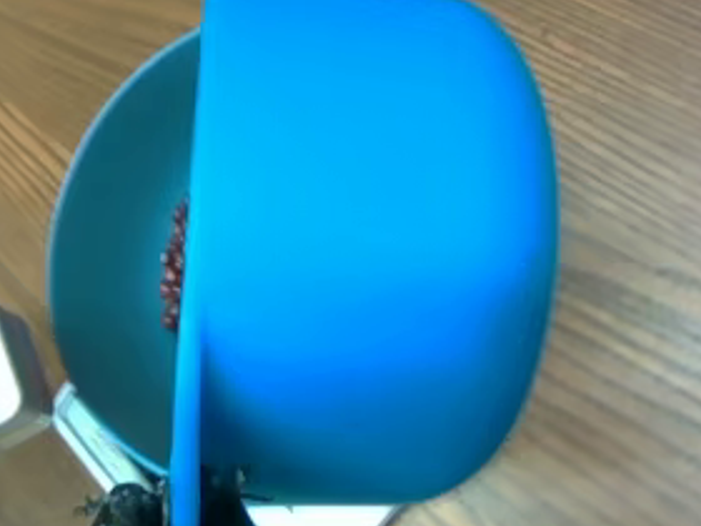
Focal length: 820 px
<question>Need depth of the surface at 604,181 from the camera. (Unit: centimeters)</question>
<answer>Looks like 34.4 centimeters.</answer>
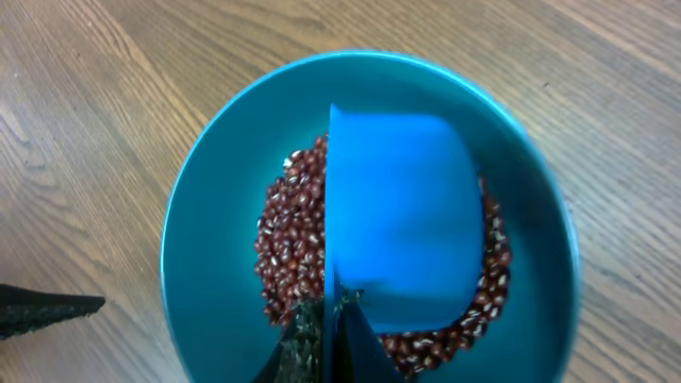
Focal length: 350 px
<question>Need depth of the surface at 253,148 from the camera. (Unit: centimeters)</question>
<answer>Looks like 18.0 centimeters.</answer>
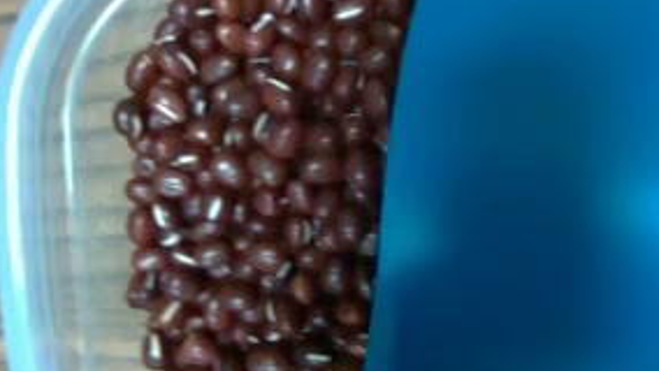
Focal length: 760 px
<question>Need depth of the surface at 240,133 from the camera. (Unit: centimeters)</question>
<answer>Looks like 14.1 centimeters.</answer>
